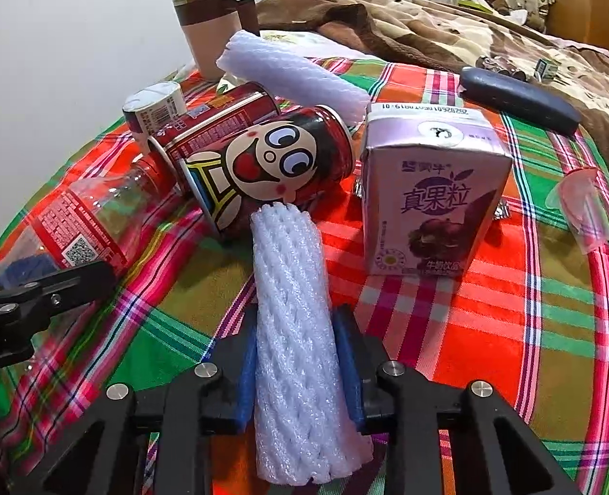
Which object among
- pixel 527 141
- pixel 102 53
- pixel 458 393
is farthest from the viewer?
pixel 102 53

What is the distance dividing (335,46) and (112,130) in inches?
20.69

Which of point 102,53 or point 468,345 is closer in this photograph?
point 468,345

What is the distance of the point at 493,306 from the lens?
11.7 centimetres

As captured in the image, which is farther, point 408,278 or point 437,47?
point 437,47

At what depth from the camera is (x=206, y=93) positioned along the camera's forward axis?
12.25 inches

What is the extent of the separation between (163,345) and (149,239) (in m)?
0.073

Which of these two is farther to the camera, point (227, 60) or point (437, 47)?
point (437, 47)

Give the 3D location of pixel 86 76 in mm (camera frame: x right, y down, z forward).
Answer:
(-840, -661, 769)

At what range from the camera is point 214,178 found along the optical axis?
0.125 meters

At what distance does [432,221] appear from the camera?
4.11 inches

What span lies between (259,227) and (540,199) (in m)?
0.182

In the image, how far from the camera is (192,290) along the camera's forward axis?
14.0 centimetres

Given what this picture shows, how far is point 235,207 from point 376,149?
70mm

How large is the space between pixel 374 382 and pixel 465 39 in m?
0.863

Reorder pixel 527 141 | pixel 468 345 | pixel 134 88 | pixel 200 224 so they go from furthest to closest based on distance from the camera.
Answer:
pixel 134 88 > pixel 527 141 > pixel 200 224 > pixel 468 345

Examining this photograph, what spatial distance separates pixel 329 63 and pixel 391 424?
0.376 metres

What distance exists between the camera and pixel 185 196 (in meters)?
0.185

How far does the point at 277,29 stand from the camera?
0.643 meters

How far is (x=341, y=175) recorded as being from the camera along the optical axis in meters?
0.158

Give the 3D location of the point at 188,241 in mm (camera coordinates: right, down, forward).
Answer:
(-66, -3, 161)

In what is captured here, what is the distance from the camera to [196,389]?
67 millimetres

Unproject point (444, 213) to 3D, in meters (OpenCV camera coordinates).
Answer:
(0.052, -0.012, 0.100)
